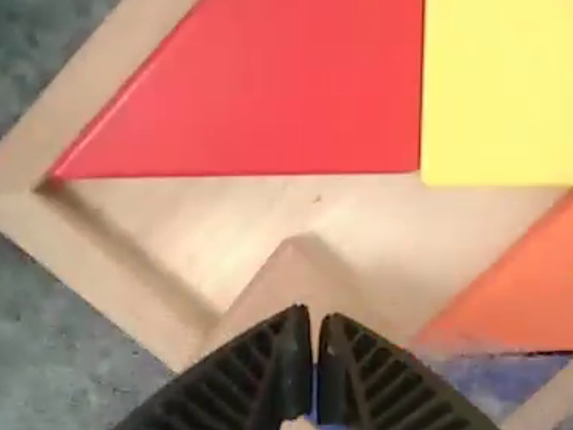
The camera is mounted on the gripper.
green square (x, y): Not visible.
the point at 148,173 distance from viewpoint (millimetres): 133
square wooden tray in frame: Yes.
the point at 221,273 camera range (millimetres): 146
